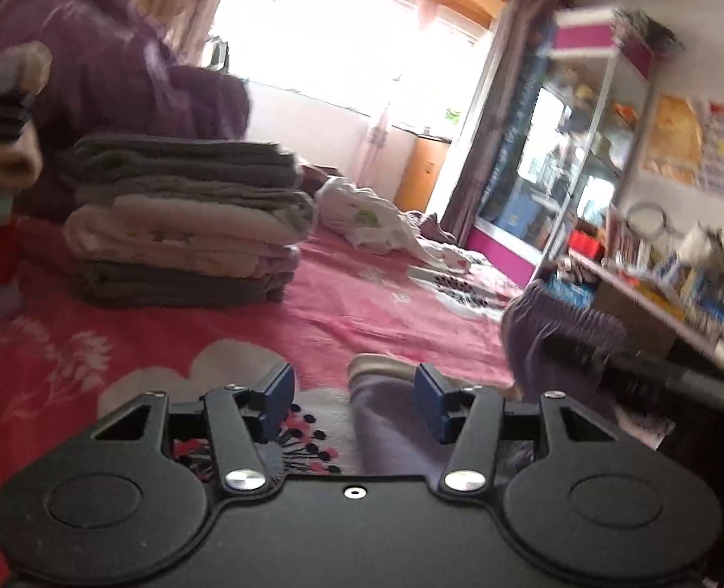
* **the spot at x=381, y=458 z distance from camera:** 242 millimetres
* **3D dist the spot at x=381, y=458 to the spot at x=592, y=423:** 190 millimetres
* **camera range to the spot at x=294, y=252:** 389 millimetres
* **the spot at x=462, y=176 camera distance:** 2153 millimetres
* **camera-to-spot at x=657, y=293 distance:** 1031 millimetres
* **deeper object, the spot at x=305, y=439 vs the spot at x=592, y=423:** The spot at x=305, y=439
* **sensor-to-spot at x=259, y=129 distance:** 2926 millimetres
